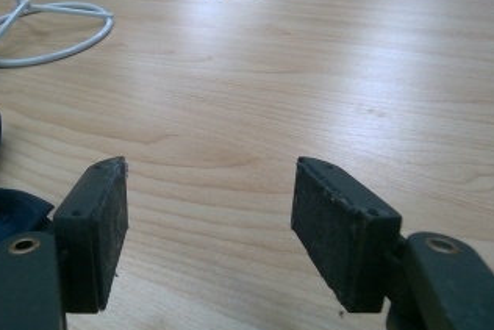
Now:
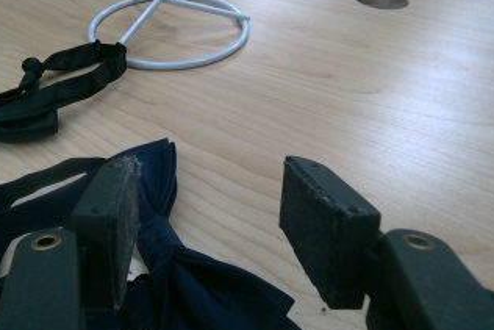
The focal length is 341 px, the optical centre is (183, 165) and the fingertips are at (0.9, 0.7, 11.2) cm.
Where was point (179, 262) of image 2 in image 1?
out of view
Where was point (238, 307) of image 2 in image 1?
[13, 221]
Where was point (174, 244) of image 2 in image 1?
out of view
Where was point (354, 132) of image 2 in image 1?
[180, 91]
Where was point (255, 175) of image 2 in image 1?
[79, 133]
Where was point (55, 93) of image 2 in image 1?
out of view
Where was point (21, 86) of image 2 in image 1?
out of view
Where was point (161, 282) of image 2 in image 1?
out of view
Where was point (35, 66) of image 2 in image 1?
out of view
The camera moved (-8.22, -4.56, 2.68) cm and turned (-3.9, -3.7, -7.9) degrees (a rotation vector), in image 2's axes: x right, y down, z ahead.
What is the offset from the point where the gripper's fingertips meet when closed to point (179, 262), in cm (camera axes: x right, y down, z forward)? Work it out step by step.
In image 1: out of view, so can't triangulate
Depth by eye ≈ 10.8 cm
Right of the camera = (x - centre x) · depth / focal length = (179 - 183) · 10.8 / 341 = -0.1 cm
Down from the camera = (y - centre y) · depth / focal length = (262 - 165) · 10.8 / 341 = 3.1 cm
From the fingertips = (right, down, depth) - fingertips = (-0.1, 3.1, 10.8) - (0.9, 0.7, 11.2) = (-1.0, 2.4, -0.4) cm
Between the fingers? no
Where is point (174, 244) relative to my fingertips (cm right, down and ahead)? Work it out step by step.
In image 1: out of view, so can't triangulate
Depth by eye ≈ 12.6 cm
Right of the camera = (x - centre x) · depth / focal length = (174 - 183) · 12.6 / 341 = -0.3 cm
Down from the camera = (y - centre y) · depth / focal length = (244 - 165) · 12.6 / 341 = 2.9 cm
From the fingertips = (right, down, depth) - fingertips = (-0.3, 2.9, 12.6) - (0.9, 0.7, 11.2) = (-1.2, 2.2, 1.4) cm
Between the fingers? no
